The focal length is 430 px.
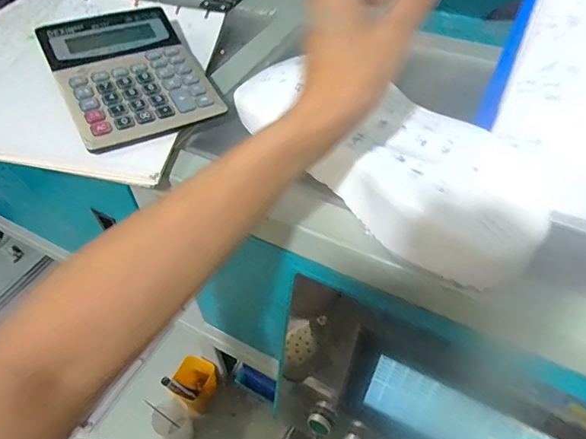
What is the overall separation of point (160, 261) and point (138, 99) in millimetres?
243

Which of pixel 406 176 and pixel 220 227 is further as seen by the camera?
pixel 406 176

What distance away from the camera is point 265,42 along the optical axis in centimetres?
56.9

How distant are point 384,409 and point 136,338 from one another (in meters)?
0.282

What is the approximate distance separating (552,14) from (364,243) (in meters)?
0.237

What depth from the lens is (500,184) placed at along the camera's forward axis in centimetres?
30.4

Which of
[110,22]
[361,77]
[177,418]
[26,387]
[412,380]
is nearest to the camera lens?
[26,387]

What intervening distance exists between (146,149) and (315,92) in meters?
0.226

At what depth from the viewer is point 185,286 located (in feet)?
0.859

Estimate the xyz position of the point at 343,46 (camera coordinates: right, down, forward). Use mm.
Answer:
(29, -99, 248)

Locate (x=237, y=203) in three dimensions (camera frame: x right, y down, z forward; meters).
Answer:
(-0.033, -0.009, 0.254)

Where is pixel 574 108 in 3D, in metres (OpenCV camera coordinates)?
(0.235, -0.093, 0.367)

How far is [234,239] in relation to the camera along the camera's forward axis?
0.268 meters

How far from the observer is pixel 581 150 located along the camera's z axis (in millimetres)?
370

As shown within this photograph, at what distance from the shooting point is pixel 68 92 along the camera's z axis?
415mm

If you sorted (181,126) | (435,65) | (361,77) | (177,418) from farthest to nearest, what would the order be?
(177,418) > (435,65) > (181,126) > (361,77)

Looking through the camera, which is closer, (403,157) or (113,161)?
(403,157)

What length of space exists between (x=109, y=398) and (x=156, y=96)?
0.639 m

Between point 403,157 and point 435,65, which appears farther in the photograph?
point 435,65

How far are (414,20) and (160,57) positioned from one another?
0.309 m

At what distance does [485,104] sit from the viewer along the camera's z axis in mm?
412

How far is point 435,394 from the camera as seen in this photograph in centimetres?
38.2

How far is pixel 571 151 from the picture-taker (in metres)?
0.373
